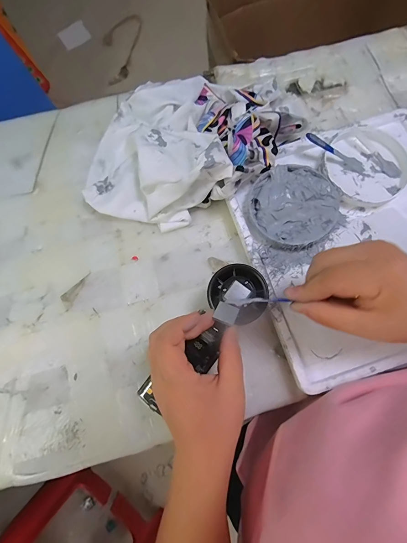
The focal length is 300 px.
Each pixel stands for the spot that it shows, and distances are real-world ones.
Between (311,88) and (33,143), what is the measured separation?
385 mm

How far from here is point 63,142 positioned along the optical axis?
395mm

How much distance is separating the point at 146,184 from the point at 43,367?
9.16 inches

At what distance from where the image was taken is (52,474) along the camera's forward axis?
302mm

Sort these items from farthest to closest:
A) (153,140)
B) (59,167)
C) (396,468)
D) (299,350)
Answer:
(59,167) → (153,140) → (299,350) → (396,468)

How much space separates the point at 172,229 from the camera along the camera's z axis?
1.179 ft

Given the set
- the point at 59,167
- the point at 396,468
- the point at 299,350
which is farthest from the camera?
the point at 59,167

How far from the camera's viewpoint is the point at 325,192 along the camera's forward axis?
337 mm

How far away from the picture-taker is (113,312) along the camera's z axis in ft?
1.11

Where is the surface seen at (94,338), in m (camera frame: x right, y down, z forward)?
(-0.122, 0.075, 0.332)

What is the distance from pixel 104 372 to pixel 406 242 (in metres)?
0.37

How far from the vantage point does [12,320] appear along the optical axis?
33.6cm

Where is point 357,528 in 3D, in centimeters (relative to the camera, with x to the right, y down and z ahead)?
(8.8, 14.6, 16.9)

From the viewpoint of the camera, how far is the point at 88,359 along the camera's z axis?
32.8cm

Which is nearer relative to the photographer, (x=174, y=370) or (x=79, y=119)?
(x=174, y=370)

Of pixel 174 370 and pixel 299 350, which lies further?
pixel 299 350

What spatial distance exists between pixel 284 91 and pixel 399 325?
13.86 inches

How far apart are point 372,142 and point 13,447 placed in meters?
0.53

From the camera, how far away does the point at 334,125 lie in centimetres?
39.7

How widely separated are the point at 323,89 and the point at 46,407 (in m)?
0.53

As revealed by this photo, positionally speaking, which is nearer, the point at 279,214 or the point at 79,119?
the point at 279,214

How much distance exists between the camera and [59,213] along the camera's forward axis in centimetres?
37.1

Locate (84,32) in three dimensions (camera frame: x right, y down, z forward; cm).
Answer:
(-54.2, -108.6, 134.7)
